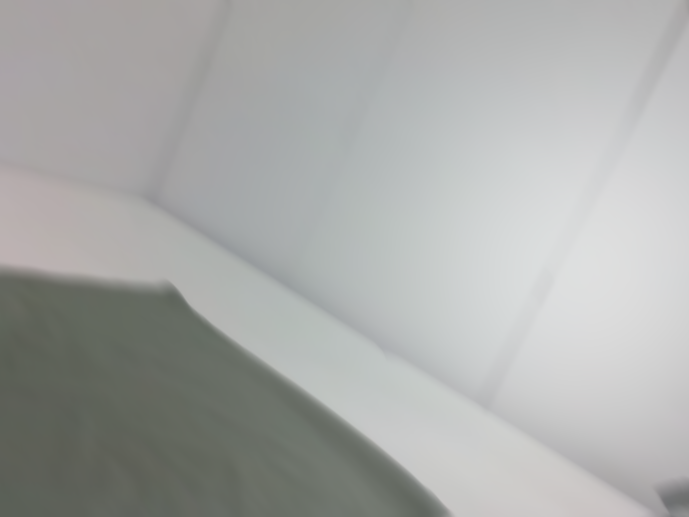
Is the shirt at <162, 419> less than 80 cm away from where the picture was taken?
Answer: yes
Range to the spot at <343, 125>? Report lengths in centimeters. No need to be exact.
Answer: about 106 cm
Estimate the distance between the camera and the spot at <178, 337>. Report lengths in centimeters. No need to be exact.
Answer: about 63 cm
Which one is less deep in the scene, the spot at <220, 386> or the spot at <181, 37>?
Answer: the spot at <220, 386>
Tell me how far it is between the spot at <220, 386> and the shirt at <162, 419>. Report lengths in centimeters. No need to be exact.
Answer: about 10 cm
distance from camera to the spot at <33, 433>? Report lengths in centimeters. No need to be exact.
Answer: about 39 cm
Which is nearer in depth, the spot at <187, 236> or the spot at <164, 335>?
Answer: the spot at <164, 335>
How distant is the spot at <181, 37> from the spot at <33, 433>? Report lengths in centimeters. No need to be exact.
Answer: about 90 cm
